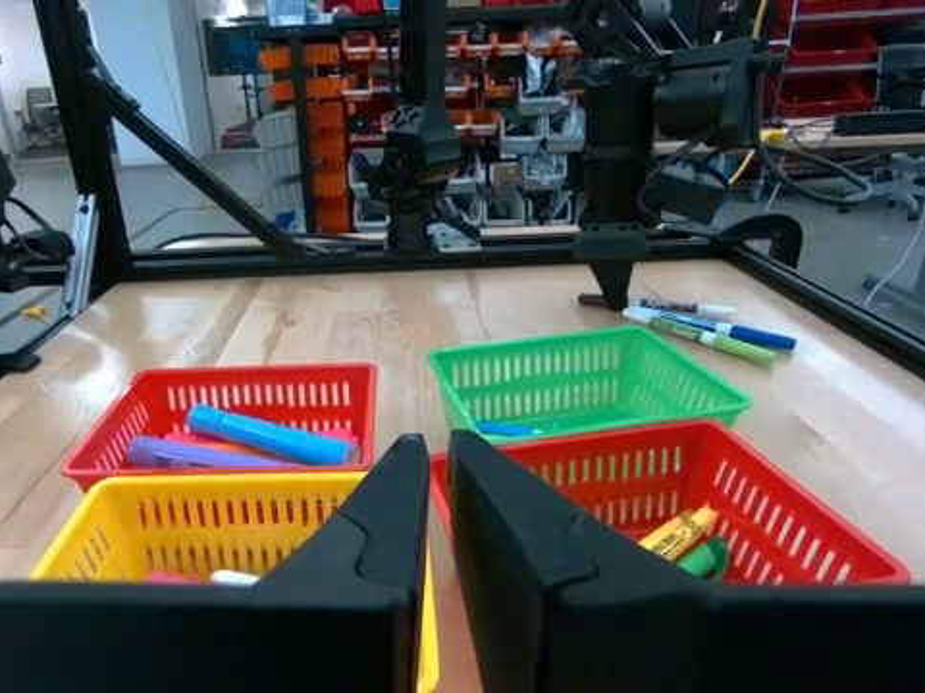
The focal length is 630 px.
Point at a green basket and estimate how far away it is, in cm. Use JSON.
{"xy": [606, 378], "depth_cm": 42.7}
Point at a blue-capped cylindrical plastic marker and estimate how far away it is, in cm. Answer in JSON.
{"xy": [293, 443], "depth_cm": 35.8}
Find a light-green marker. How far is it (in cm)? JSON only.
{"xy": [721, 343], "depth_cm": 50.3}
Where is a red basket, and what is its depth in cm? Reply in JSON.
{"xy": [648, 472], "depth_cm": 32.2}
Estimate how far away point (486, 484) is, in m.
0.084
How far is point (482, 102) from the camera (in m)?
2.167
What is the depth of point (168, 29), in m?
3.851
